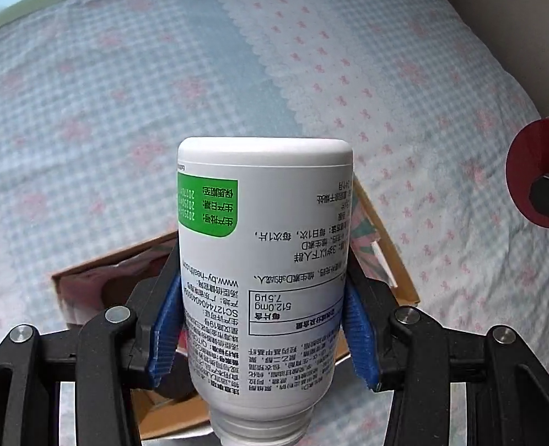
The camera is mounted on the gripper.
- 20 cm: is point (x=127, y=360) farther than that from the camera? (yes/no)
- no
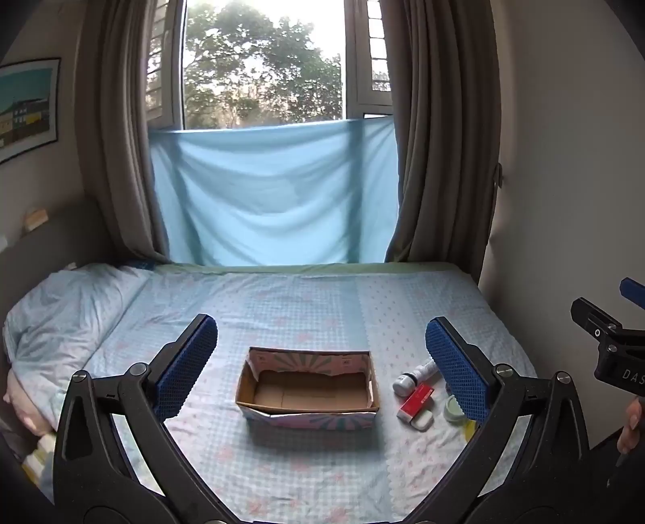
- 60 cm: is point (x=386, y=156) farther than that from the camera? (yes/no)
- yes
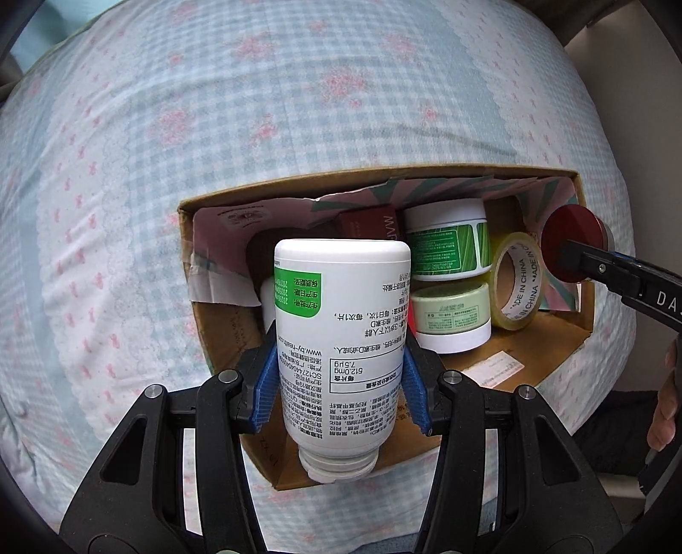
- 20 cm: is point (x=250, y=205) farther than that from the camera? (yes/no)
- no
